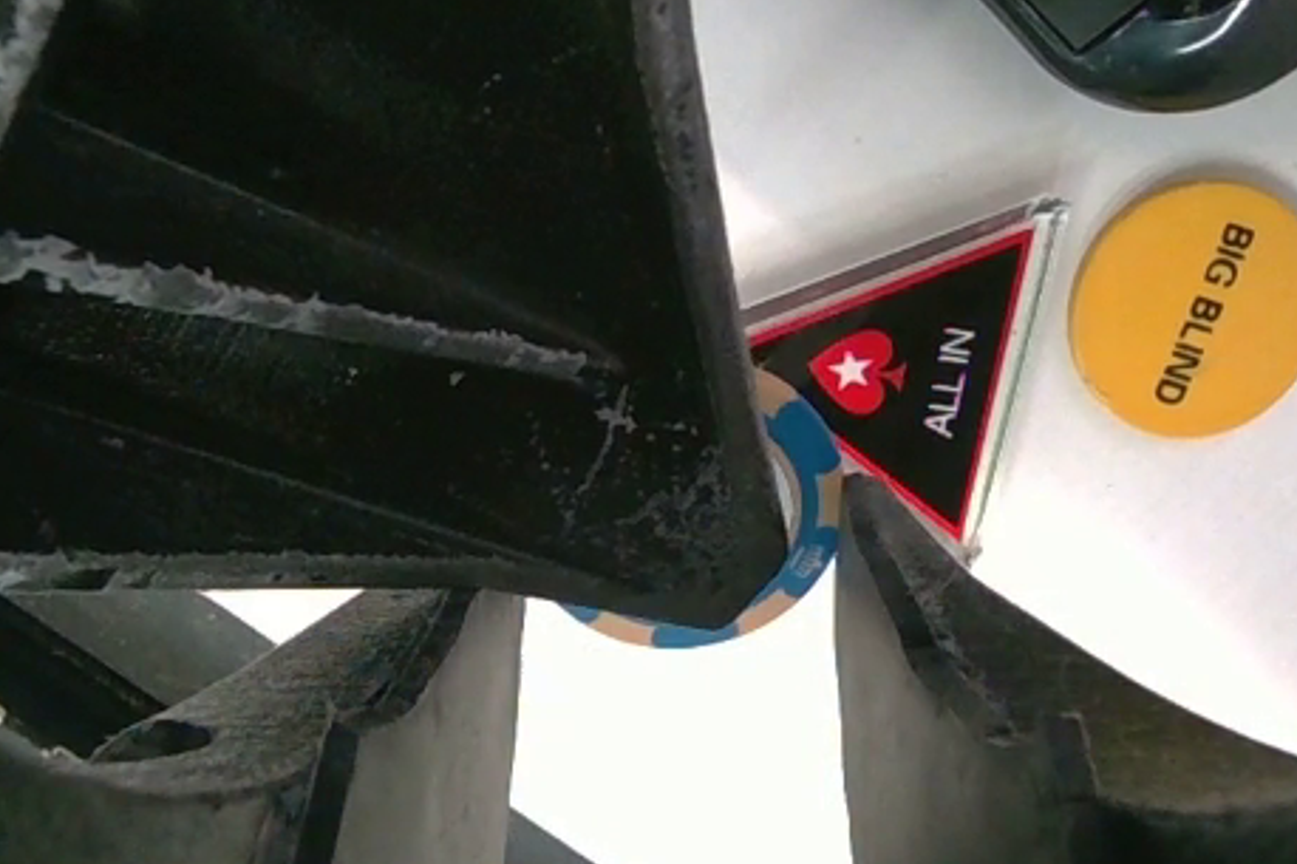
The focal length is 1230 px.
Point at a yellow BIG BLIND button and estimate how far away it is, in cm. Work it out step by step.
Location: (1202, 298)
Opposite edges: (1104, 402), (1292, 213)
Size in pixels = sqrt((1292 - 1104)**2 + (402 - 213)**2) = 267 px
True size ~ 4.7 cm
Distance from the camera = focal length * true size / size in pixels = 1230 * 4.7 / 267 = 21.7 cm
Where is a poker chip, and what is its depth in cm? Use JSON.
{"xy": [800, 443], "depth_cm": 14.7}
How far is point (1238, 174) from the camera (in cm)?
21.8
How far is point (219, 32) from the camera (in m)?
0.07
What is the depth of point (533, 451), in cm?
9.9
